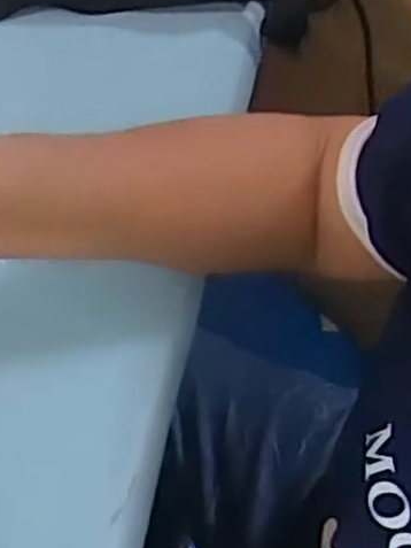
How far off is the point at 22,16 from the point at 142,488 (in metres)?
0.343

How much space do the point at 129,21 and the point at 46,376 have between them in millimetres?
280

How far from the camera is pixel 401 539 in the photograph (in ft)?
1.014

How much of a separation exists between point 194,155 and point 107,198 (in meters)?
0.049

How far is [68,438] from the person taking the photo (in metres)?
0.399

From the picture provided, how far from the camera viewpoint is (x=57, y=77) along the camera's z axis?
0.533 m

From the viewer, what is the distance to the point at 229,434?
63.5cm

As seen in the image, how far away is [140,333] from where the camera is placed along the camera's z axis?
0.431 metres

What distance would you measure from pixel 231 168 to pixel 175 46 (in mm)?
203

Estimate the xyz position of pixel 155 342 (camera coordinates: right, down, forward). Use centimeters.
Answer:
(-2.6, 3.6, 42.9)

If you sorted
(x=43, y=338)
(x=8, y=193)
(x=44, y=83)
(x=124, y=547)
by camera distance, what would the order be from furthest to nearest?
(x=44, y=83) > (x=43, y=338) > (x=124, y=547) > (x=8, y=193)

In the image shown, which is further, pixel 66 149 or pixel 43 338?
pixel 43 338

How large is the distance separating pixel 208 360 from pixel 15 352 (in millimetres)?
294

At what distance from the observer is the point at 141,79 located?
0.535m

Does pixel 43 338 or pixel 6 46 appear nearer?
pixel 43 338

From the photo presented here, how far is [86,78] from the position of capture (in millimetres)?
533

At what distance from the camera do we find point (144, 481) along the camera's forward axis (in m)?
0.393

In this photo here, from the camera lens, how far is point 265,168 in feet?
1.276

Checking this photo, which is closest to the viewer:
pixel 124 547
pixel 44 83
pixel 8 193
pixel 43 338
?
pixel 8 193

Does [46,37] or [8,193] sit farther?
[46,37]

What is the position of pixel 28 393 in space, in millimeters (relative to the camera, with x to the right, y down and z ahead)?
(-89, 59, 406)

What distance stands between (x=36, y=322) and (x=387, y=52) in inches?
20.36

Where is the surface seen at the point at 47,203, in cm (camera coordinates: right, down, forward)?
(-6.7, -3.0, 34.2)
